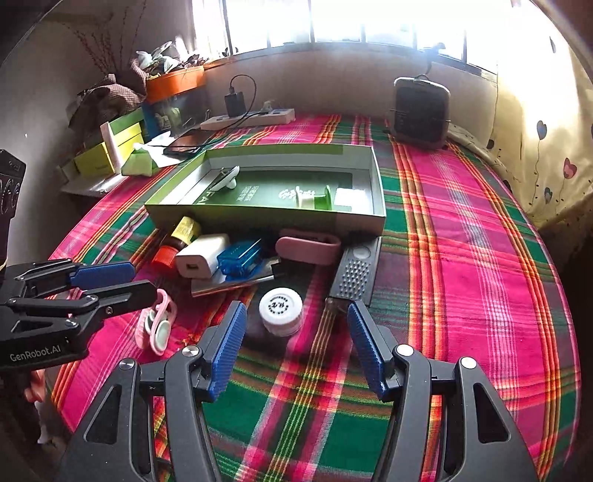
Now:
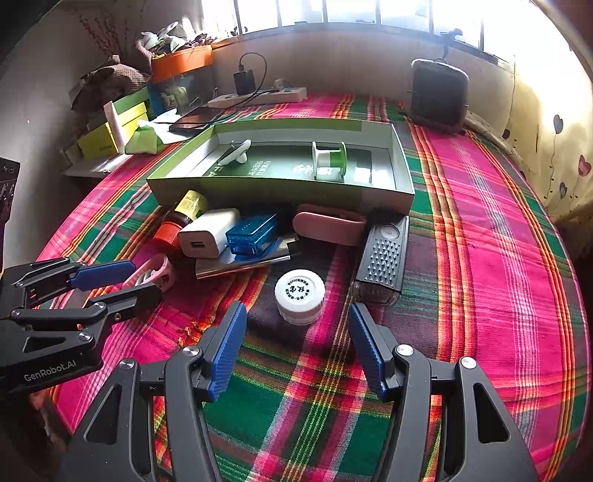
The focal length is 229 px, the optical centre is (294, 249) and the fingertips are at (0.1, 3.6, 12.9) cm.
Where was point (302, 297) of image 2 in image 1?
[282, 311]
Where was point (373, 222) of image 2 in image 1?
[347, 244]
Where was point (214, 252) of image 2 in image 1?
[206, 273]
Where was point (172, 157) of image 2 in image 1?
[167, 182]
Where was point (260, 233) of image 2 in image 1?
[246, 256]
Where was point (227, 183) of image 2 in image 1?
[218, 210]
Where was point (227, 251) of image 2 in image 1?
[218, 272]
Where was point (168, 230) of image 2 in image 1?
[165, 254]
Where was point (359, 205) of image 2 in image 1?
[334, 229]
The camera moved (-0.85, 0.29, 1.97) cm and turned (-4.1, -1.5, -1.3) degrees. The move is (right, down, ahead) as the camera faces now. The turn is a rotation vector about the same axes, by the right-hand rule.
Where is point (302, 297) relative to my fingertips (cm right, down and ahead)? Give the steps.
Same point in image 1: (282, 311)
Lens distortion: small
Corrected for the turn = (282, 311) rotated by (4.1, 1.5, 1.3) degrees = (287, 293)
Parallax in x = 287 - 302 = -15 px
Pixels from centre = 287 - 294 = -7 px
Depth = (focal length * move right - pixels from centre * move ahead) / parallax = (229 * (-0.85) - (-7) * 1.97) / (-15) = (-194.65 - (-13.79)) / (-15) = -180.86 / (-15) = 12.1 cm
Right of the camera = (x - centre x) * depth / focal length = (302 - 294) * 12.1 / 229 = 0.4 cm
Down from the camera = (y - centre y) * depth / focal length = (297 - 249) * 12.1 / 229 = 2.5 cm
From the fingertips = (right, down, depth) - fingertips = (0.4, 2.5, 12.1) - (0.1, 3.6, 12.9) = (0.3, -1.1, -0.8) cm
Would the fingertips close on that exact spot? maybe
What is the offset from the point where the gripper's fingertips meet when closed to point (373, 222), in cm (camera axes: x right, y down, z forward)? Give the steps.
Same point in image 1: (347, 244)
Lens distortion: too large to triangulate
Estimated depth ~ 14.2 cm
Right of the camera ~ 5.1 cm
Down from the camera ~ -1.7 cm
From the fingertips = (right, down, depth) - fingertips = (5.1, -1.7, 14.2) - (0.1, 3.6, 12.9) = (5.0, -5.3, 1.3) cm
Would the fingertips close on that exact spot? no
